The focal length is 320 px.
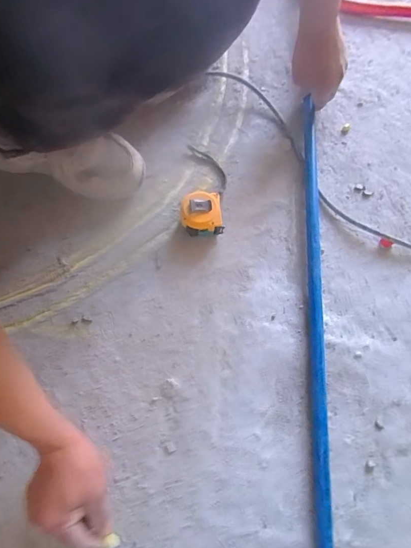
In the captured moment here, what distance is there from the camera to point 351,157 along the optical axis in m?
0.650

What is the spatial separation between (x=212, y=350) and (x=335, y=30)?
519mm

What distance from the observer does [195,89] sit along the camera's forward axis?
2.233ft

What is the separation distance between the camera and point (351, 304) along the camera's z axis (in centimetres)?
52.9

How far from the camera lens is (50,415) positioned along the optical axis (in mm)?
324

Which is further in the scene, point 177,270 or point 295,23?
point 295,23

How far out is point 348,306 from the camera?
527 mm

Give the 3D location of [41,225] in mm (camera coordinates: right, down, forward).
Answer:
(-289, -82, 563)

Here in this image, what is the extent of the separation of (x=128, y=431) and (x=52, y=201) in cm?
42.8

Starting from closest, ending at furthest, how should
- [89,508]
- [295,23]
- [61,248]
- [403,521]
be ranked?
[89,508] < [403,521] < [61,248] < [295,23]

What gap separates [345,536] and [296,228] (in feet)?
1.478

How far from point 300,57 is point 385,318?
0.446 meters

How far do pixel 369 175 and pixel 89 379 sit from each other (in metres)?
0.594

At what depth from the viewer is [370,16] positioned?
0.824 meters

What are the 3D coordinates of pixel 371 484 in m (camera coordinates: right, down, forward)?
(0.221, 0.283, 0.415)

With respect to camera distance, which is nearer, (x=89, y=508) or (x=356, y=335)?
(x=89, y=508)

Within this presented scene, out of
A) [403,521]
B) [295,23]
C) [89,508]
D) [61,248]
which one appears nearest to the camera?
[89,508]

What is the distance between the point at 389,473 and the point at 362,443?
47 millimetres

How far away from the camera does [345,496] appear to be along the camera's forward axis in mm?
404

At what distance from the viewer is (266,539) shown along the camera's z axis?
37.2 cm

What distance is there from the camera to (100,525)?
0.325 metres

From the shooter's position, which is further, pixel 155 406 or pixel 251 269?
pixel 251 269

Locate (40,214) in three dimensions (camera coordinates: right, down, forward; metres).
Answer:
(-0.298, -0.104, 0.577)
